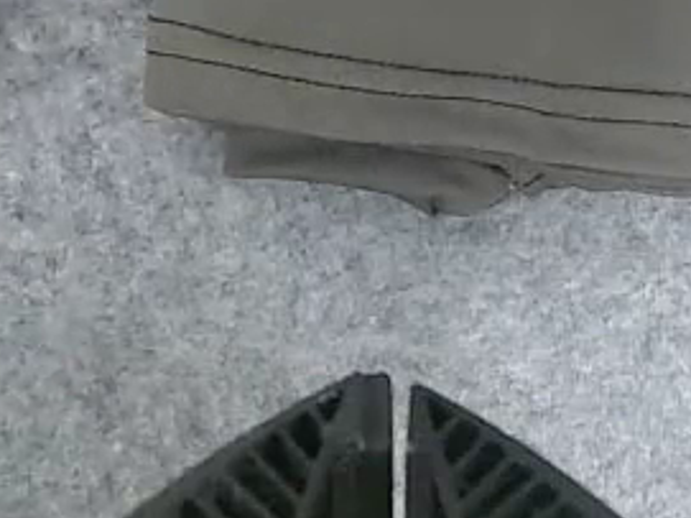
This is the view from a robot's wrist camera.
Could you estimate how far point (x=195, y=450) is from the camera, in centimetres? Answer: 28.3 cm
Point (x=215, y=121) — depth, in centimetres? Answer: 24.3 cm
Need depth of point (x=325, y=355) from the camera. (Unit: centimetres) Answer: 28.3 cm
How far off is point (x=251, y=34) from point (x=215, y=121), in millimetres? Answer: 20 mm
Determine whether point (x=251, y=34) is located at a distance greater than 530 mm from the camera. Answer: no
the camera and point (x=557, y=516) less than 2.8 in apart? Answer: no
